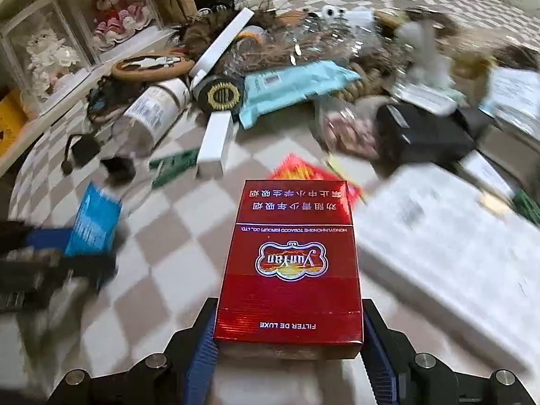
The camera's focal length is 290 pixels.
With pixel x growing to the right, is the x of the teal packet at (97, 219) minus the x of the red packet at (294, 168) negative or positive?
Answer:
negative
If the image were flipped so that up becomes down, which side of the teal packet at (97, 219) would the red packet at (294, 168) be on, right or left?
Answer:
right
